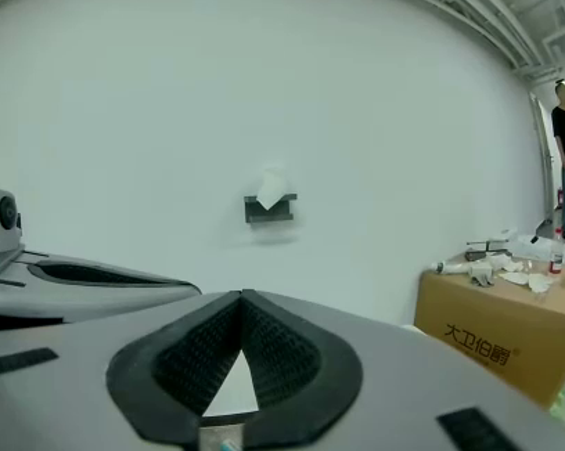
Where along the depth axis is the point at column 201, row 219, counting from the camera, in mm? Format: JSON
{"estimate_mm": 706}

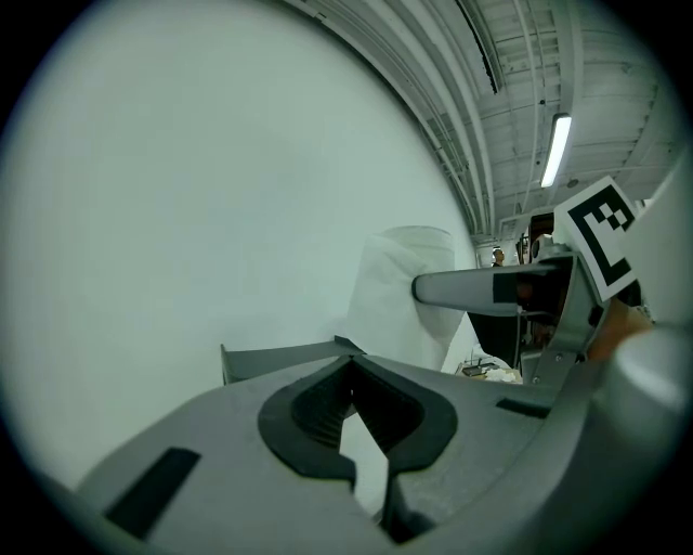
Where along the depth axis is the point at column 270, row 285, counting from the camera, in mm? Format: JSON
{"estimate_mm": 202}

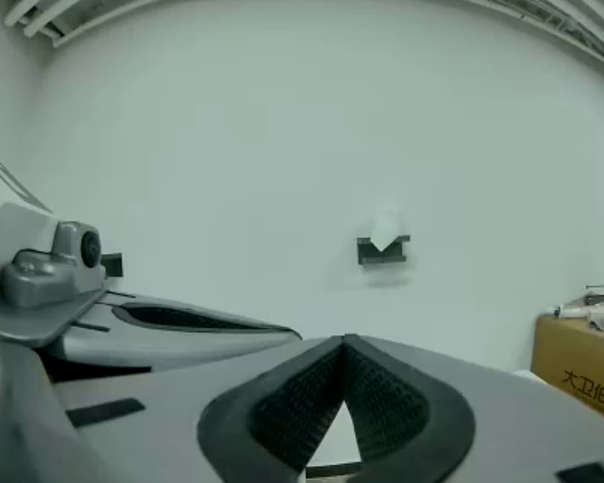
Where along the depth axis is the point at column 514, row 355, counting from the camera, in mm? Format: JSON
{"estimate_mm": 761}

